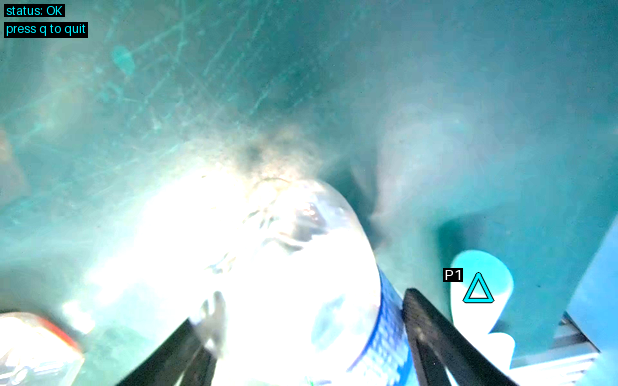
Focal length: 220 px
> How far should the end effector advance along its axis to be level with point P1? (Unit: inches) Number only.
0.5
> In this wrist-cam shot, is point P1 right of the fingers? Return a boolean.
True
